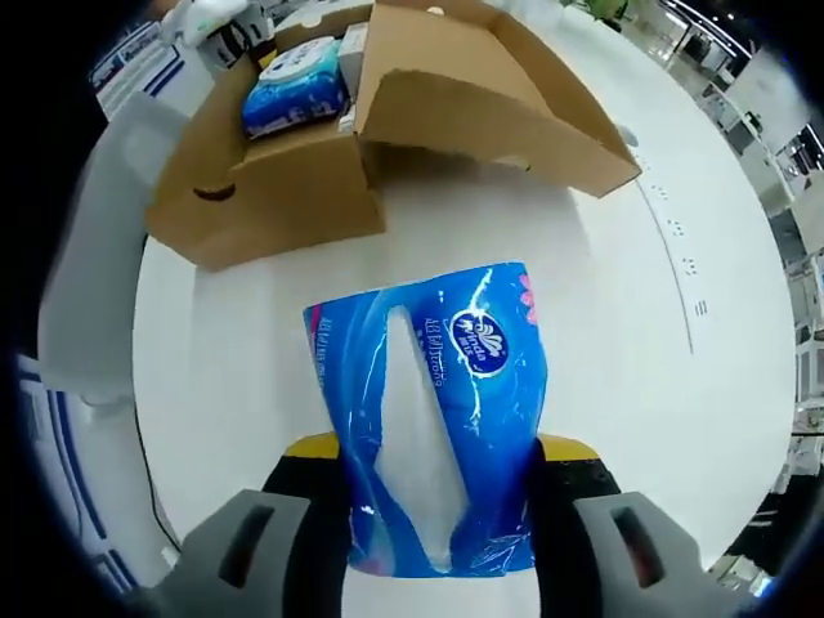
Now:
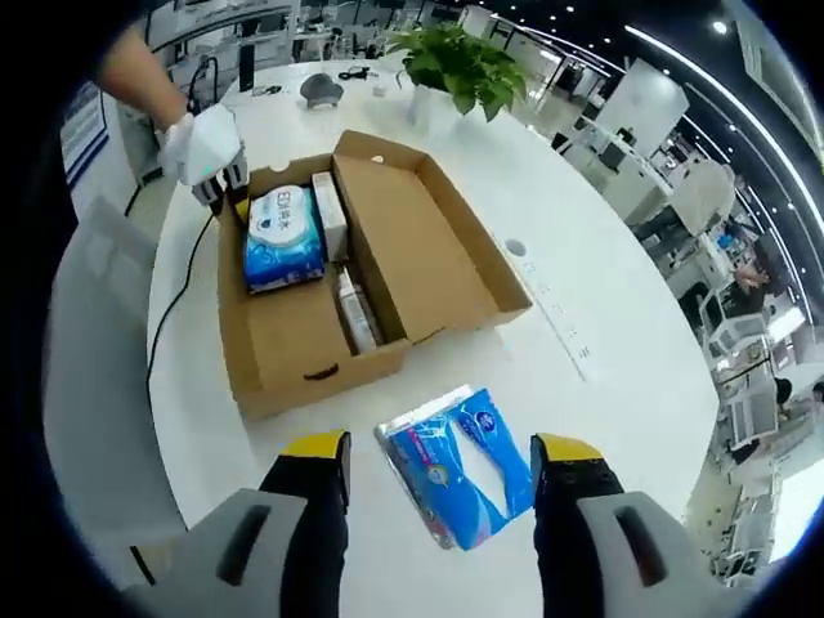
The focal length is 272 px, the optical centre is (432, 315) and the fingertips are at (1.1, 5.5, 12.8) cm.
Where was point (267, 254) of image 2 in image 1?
[268, 92]
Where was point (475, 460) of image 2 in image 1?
[412, 420]
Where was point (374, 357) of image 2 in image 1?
[278, 163]
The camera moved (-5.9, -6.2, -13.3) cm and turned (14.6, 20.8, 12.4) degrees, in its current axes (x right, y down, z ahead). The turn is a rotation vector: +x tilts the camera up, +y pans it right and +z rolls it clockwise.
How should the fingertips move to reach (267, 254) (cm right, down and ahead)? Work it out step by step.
Match in image 1: (268, 92)
Lens distortion: too large to triangulate
Estimated depth ≈ 25.5 cm
Right of the camera ≈ -18.3 cm
Down from the camera ≈ -6.8 cm
Offset = (right, down, depth) − fingertips = (-18.3, -6.8, 25.5) − (1.1, 5.5, 12.8) = (-19.4, -12.3, 12.7) cm
Between the fingers? no
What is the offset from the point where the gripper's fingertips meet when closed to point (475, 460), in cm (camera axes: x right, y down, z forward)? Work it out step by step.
Match in image 1: (412, 420)
Lens distortion: noticeable, but triangulation still works here
With the camera's turn undone = (412, 420) rotated by (-14.6, -20.8, -12.4) degrees = (333, 540)
Disparity in x = 333 − 475 = -142 px
Pixels from centre = 333 − 432 = -99 px
Depth = (focal length × move right − pixels from centre × move ahead) ÷ disparity = (272 × (-5.9) − (-99) × (-13.3)) ÷ (-142) = (-1604.8 − 1316.7) ÷ (-142) = -2921.5 ÷ (-142) = 20.6 cm
Right of the camera ≈ 3.7 cm
Down from the camera ≈ 12.3 cm
Offset = (right, down, depth) − fingertips = (3.7, 12.3, 20.6) − (1.1, 5.5, 12.8) = (2.6, 6.8, 7.8) cm
Between the fingers? no
